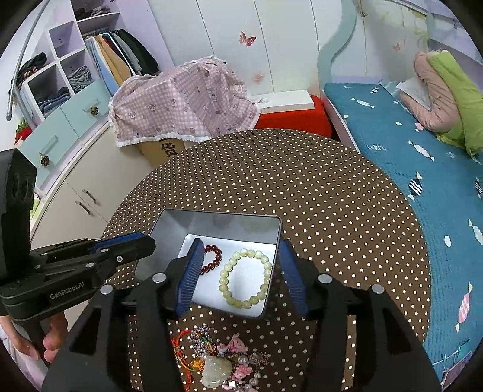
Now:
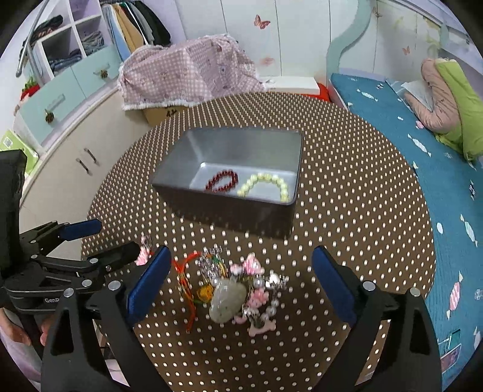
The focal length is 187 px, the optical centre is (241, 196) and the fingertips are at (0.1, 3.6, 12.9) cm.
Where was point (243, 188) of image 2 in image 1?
[226, 268]
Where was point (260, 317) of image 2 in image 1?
[244, 387]
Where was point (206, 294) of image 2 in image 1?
[198, 366]
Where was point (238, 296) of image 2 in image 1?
[224, 371]
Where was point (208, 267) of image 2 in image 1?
[198, 345]
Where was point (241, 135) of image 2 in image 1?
[220, 215]
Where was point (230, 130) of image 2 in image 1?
[208, 210]
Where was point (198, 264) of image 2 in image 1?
[190, 339]
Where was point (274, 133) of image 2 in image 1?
[253, 217]
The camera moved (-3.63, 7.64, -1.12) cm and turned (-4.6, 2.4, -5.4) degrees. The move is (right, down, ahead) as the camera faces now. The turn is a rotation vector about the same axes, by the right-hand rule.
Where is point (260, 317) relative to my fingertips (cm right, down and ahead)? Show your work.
Same point in image 1: (244, 387)
Lens distortion: too large to triangulate
Depth by eye: about 14.0 cm
Right of the camera: about 1.7 cm
Down from the camera: about 10.8 cm
Offset = (right, down, depth) - fingertips = (1.7, 10.8, 14.0) - (0.1, 3.6, 12.9) = (1.6, 7.2, 1.1) cm
Between the fingers? no
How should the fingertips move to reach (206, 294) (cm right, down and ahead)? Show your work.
Same point in image 1: (198, 366)
Lens distortion: too large to triangulate
Depth by eye: about 15.9 cm
Right of the camera: about -3.4 cm
Down from the camera: about 9.4 cm
Offset = (right, down, depth) - fingertips = (-3.4, 9.4, 15.9) - (0.1, 3.6, 12.9) = (-3.5, 5.8, 3.0) cm
Between the fingers? no
